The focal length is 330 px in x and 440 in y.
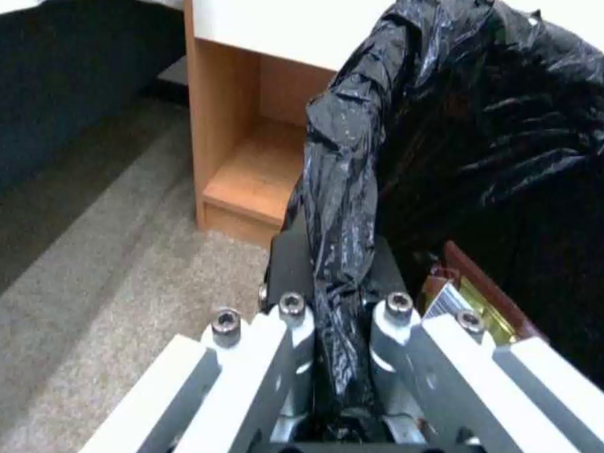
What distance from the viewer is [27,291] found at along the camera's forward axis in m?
0.509

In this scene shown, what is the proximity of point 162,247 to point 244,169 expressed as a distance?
19.5cm

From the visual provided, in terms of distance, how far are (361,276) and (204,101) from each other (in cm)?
50.6

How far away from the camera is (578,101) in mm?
167

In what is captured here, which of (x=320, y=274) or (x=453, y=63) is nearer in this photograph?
(x=320, y=274)

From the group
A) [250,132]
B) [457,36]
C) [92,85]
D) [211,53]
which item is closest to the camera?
[457,36]

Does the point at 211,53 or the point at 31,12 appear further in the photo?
the point at 211,53

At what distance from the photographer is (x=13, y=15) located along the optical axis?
32.9cm

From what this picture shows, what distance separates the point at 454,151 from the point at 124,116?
94.2 centimetres

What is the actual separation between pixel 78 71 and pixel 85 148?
0.423 m

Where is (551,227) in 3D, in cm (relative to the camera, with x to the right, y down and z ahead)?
(15.3, 0.0, 20.4)

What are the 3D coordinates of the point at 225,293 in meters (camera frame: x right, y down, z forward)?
(-0.130, 0.086, 0.553)

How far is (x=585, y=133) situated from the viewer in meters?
0.175

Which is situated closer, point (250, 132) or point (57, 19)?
point (57, 19)

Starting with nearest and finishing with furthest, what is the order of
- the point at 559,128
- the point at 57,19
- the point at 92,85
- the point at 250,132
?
1. the point at 559,128
2. the point at 57,19
3. the point at 92,85
4. the point at 250,132

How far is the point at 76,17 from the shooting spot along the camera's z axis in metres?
0.404

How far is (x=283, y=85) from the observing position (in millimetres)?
801

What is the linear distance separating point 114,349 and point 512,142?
51.1cm

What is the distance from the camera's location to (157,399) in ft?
0.221

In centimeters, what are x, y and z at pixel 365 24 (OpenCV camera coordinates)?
(7.7, -18.5, 40.2)

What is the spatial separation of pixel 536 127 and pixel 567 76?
0.024m

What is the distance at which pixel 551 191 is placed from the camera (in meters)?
0.195

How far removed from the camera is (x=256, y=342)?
0.264 ft
